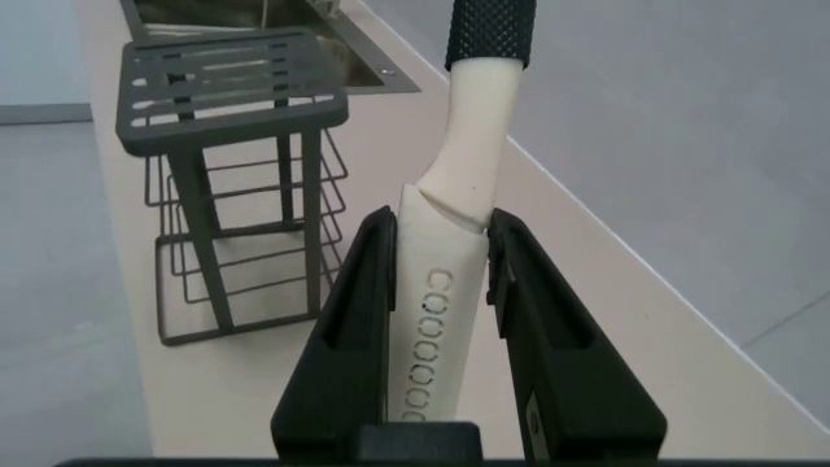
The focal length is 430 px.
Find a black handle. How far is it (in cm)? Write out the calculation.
Pixel: (490, 27)
Edges: (450, 35), (531, 35)
Size in the image = 531 - 450 = 81 px
Real size ≈ 2.0 cm
Distance = focal length * real size / size in the image = 430 * 2.0 / 81 = 10.6 cm
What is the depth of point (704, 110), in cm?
43.5
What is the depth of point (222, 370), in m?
0.34
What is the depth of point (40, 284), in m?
1.13
